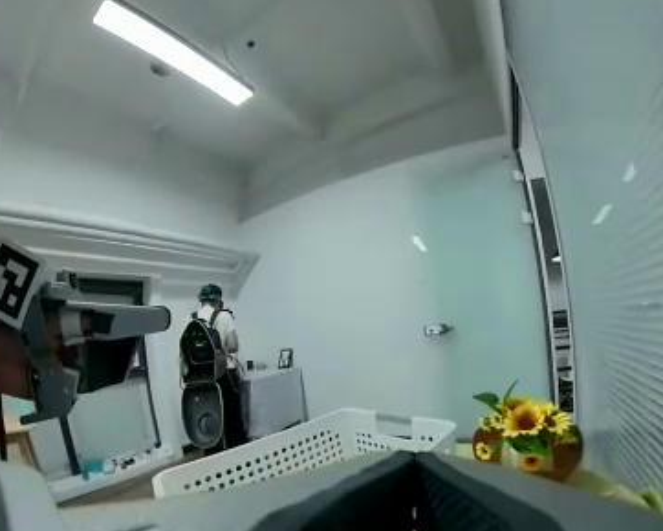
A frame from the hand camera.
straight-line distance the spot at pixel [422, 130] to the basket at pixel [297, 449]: 275 centimetres
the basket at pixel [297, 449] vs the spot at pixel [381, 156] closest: the basket at pixel [297, 449]
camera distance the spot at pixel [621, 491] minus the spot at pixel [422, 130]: -226 centimetres
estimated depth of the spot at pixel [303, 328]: 291 centimetres
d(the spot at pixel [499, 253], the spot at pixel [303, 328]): 204 centimetres
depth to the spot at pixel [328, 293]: 275 centimetres
